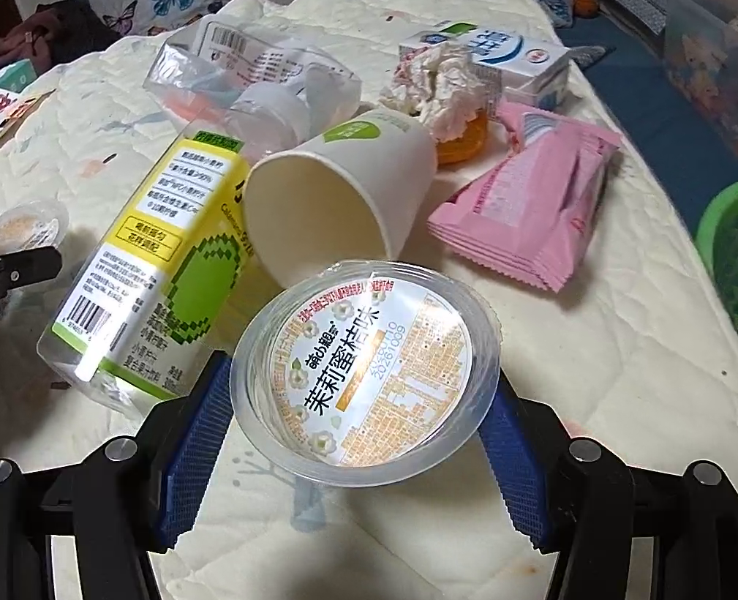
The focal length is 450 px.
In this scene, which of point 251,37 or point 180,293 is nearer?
point 180,293

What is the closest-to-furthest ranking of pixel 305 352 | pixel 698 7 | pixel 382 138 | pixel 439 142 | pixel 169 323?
pixel 305 352 < pixel 169 323 < pixel 382 138 < pixel 439 142 < pixel 698 7

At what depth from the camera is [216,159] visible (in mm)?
167

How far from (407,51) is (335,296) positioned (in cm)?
23.0

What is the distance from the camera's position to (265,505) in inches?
5.89

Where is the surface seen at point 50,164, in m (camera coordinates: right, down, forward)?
(-0.307, -0.121, 0.341)

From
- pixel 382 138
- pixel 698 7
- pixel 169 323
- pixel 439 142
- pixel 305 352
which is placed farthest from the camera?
pixel 698 7

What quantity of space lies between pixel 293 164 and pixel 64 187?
27.3 centimetres

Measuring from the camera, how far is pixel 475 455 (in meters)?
0.15

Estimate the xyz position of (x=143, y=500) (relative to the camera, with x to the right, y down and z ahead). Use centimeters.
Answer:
(-4.0, 3.8, 6.9)

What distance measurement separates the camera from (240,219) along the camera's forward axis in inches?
7.00

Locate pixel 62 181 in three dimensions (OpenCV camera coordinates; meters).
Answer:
(-0.263, -0.094, 0.312)

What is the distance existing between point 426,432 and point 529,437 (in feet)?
0.09

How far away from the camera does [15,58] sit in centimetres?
113.6

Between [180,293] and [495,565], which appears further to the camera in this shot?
[180,293]

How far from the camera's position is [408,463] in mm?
100

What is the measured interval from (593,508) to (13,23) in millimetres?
2664

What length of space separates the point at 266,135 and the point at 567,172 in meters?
0.14

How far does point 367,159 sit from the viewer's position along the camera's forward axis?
6.37 inches

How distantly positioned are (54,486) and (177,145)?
0.15 metres

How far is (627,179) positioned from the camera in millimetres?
226

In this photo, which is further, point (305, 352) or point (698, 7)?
point (698, 7)

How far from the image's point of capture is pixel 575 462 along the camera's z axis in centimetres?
7.6
